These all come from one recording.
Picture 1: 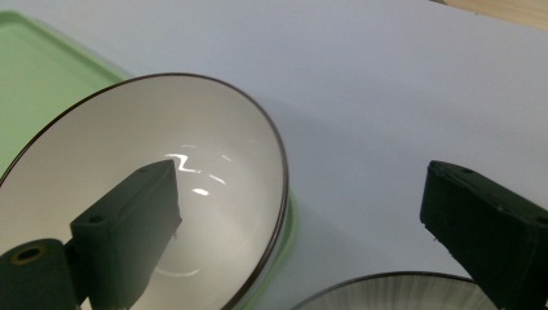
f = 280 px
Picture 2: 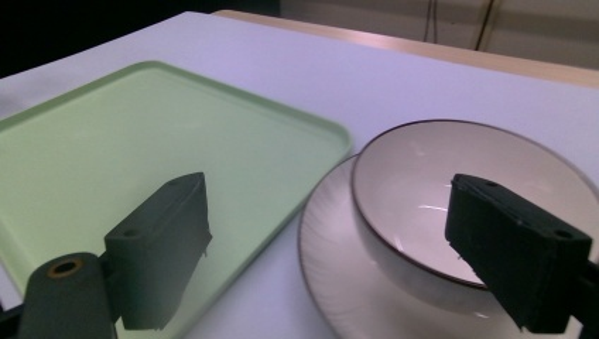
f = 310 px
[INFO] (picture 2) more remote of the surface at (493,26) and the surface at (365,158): the surface at (493,26)
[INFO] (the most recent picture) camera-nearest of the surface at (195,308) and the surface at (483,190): the surface at (483,190)
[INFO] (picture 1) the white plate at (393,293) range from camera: 11.6 cm
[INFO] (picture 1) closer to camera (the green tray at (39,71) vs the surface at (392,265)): the surface at (392,265)
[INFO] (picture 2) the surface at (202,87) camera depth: 40.6 cm
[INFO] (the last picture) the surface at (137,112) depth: 37.3 cm
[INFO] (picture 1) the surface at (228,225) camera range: 15.8 cm
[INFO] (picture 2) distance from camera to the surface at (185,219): 7.9 cm
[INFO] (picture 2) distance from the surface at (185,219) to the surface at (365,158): 12.0 cm
